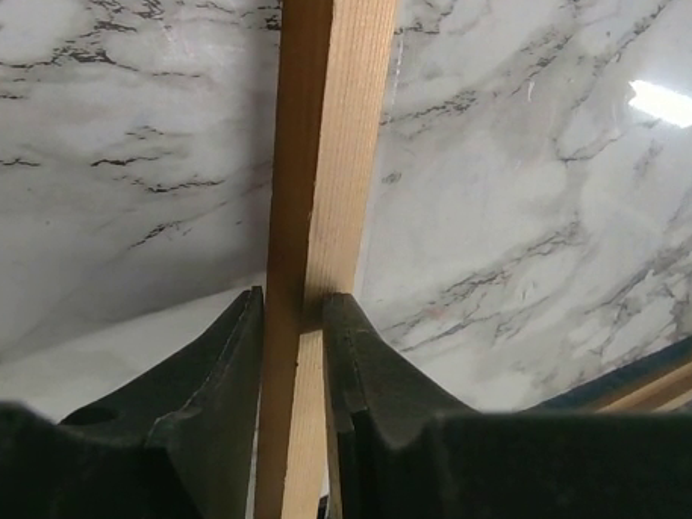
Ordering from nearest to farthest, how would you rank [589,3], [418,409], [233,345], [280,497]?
[418,409] → [233,345] → [589,3] → [280,497]

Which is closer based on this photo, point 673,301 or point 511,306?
point 511,306

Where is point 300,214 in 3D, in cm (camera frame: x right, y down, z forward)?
(-1.1, -1.1, 13.7)

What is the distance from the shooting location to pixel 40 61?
102 mm

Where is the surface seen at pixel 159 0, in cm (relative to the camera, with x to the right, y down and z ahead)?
(-3.5, -4.9, 10.7)

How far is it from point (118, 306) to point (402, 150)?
0.084 m

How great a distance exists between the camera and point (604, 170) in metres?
0.223

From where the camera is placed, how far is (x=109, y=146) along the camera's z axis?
11.8 cm

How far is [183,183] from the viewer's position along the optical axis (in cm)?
13.2

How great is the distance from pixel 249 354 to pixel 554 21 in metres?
0.129

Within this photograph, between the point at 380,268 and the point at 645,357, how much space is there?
25.5 cm

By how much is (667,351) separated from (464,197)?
0.267 m

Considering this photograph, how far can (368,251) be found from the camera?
0.178 metres

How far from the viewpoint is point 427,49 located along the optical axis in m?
0.147

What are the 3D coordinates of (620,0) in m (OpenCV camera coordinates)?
(0.081, -0.077, 0.175)

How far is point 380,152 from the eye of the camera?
0.158m

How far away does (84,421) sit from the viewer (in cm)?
7.1

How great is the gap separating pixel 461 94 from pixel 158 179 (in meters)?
0.085

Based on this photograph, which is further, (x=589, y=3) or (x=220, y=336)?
(x=589, y=3)

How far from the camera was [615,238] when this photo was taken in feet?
0.846

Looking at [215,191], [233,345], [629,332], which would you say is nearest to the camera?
[233,345]

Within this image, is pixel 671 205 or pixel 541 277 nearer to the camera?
pixel 541 277

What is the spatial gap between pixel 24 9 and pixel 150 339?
0.279 feet
